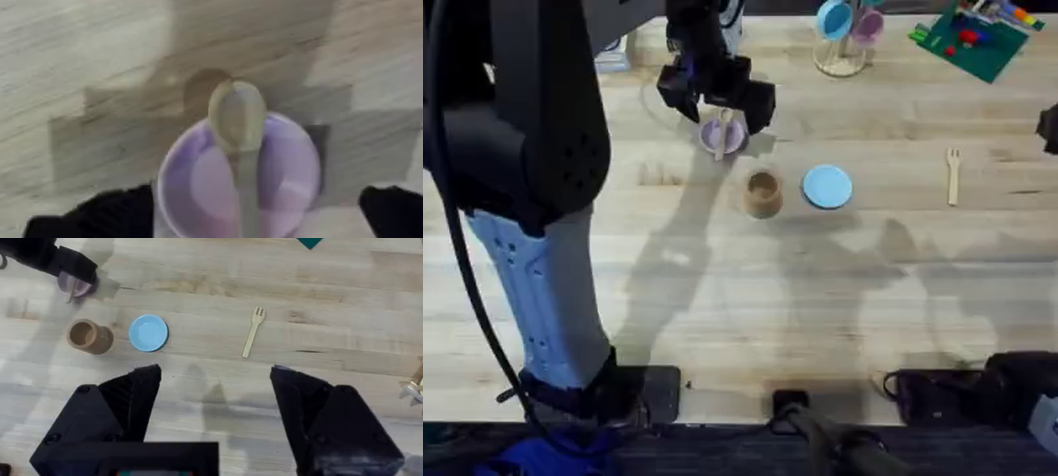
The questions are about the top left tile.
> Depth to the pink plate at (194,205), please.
22.9 centimetres
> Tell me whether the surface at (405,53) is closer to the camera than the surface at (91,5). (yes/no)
no
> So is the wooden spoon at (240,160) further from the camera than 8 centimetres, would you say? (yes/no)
yes
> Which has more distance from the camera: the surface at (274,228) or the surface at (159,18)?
the surface at (274,228)
